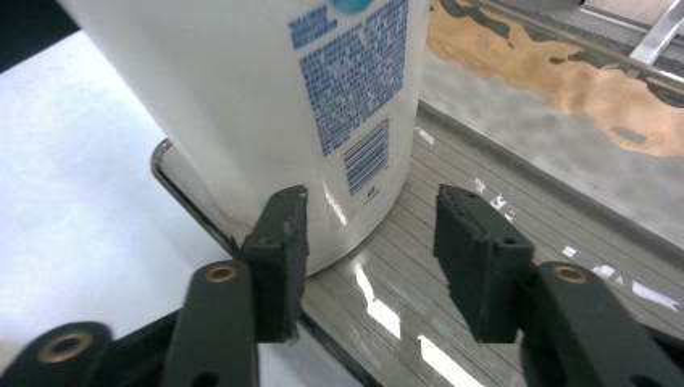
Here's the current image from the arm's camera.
| distance camera to the metal tray near <502, 184> | 19.6 centimeters. |
| foreground pick, the spot at <597, 139> vs the blue pump near <276, 105> | The blue pump near <276, 105>. |
| line length the blue pump near <276, 105> to the metal tray near <502, 184> | 15.6 centimeters. |
| the spot at <433, 299> z distance from camera | 16.8 centimeters. |
